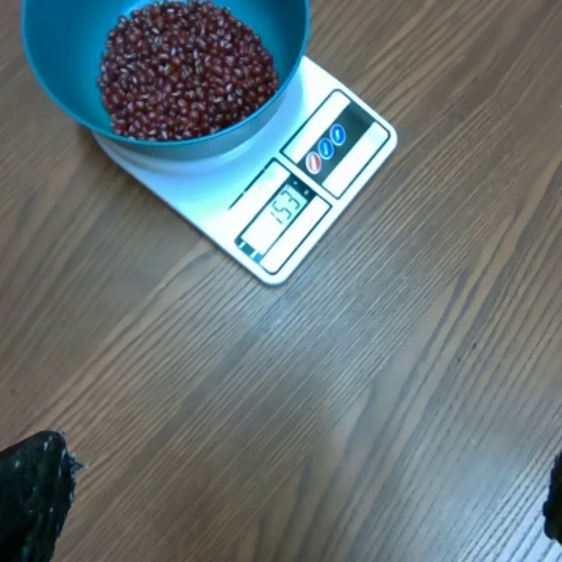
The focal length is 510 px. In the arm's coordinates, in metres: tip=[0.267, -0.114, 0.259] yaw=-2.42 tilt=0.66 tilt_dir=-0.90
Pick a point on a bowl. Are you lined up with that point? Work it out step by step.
Bowl: at (67, 97)
Spot straight below the gripper: (302, 406)
Gap right in the picture ≈ -0.145 m
Gap up in the picture ≈ 0.185 m
Picture right, in the arm's axes = (cos(yaw), sin(yaw)) = (cos(-2.42), sin(-2.42)) = (-0.751, -0.661)
Picture up, in the arm's axes = (-sin(yaw), cos(yaw)) = (0.661, -0.751)
Move = gap right × picture right + gap up × picture up = -0.145 × (-0.751, -0.661) + 0.185 × (0.661, -0.751) = (0.231, -0.043) m
Target = tip + move = (0.267, -0.114) + (0.231, -0.043) = (0.498, -0.157) m
Distance to move = √(0.231² + (-0.043)²) = 0.235 m
Lined up (within 0.02 m)? 0.235 ≥ 0.02, so no
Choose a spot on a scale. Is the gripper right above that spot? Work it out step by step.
Scale: at (327, 164)
Spot straight below the gripper: (302, 406)
Gap right in the picture ≈ 0.016 m
Gap up in the picture ≈ 0.174 m
Picture right, in the arm's axes = (cos(yaw), sin(yaw)) = (cos(-2.42), sin(-2.42)) = (-0.751, -0.661)
Picture up, in the arm's axes = (-sin(yaw), cos(yaw)) = (0.661, -0.751)
Move = gap right × picture right + gap up × picture up = 0.016 × (-0.751, -0.661) + 0.174 × (0.661, -0.751) = (0.103, -0.141) m
Target = tip + move = (0.267, -0.114) + (0.103, -0.141) = (0.370, -0.255) m
Distance to move = √(0.103² + (-0.141)²) = 0.175 m
Lined up (within 0.02 m)? 0.175 ≥ 0.02, so no
